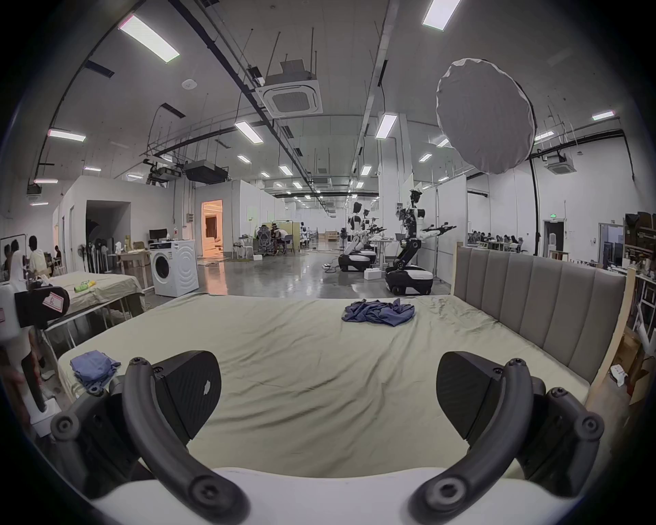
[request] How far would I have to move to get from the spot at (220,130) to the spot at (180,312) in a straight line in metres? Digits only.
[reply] 5.17
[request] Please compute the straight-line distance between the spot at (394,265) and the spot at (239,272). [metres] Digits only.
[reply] 3.58
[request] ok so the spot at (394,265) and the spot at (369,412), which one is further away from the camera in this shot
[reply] spot at (394,265)
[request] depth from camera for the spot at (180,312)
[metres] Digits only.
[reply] 0.88
